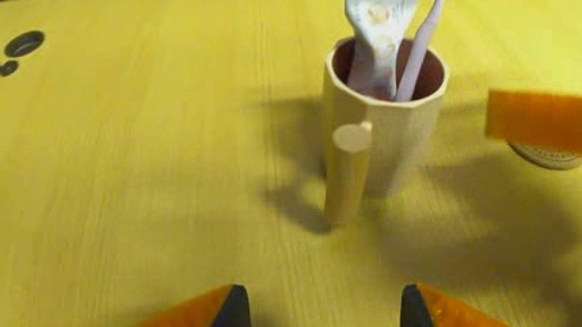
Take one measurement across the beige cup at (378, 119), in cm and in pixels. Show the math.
Real span ≈ 6.9 cm
Edge pixels: (323, 112), (433, 127)
Span in the image = √((433 - 323)² + (127 - 112)²) = 111 px
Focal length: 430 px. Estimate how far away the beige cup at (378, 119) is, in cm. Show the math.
Distance = focal length · real span / span in the image = 430 · 6.9 / 111 = 26.7 cm
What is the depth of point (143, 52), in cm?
42.7
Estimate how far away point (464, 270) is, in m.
0.266
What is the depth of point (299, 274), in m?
0.260
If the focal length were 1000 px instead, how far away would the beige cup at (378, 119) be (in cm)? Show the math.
Distance = focal length · real span / span in the image = 1000 · 6.9 / 111 = 62.2 cm
